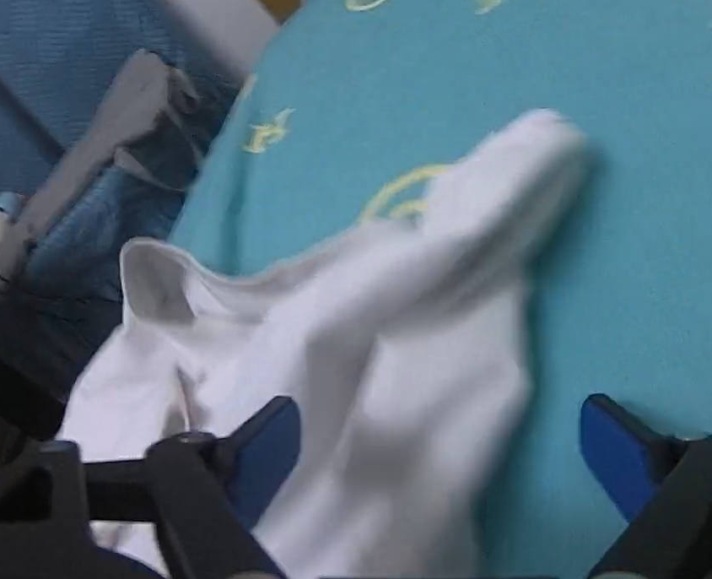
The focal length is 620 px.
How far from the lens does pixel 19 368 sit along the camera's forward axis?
39.94 inches

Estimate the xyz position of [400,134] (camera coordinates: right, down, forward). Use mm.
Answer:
(23, -85, 335)

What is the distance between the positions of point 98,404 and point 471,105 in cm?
25.4

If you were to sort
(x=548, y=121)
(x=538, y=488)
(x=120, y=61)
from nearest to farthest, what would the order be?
1. (x=538, y=488)
2. (x=548, y=121)
3. (x=120, y=61)

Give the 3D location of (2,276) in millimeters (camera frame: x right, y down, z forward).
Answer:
(-533, -13, 832)

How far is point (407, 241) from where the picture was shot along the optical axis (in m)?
0.183

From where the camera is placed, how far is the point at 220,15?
98.5cm

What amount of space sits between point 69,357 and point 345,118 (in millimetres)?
730

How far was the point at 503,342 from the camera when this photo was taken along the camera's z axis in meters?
0.174

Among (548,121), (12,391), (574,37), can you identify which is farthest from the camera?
(12,391)

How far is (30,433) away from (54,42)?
0.698 meters

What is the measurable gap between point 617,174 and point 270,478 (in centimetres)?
16.8

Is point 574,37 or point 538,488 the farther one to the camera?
point 574,37

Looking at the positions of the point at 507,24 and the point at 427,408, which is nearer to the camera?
the point at 427,408

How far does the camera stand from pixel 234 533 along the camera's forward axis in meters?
0.069

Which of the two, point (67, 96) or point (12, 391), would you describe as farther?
point (67, 96)

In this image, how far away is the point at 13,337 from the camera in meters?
0.954

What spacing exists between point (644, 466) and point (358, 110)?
33.6 cm

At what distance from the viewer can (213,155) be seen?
0.560 meters

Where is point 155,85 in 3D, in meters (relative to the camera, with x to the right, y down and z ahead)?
(-0.309, -0.300, 0.878)

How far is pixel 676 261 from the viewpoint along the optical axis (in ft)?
0.573

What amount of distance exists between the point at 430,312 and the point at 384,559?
0.246ft

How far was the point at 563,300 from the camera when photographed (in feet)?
0.643
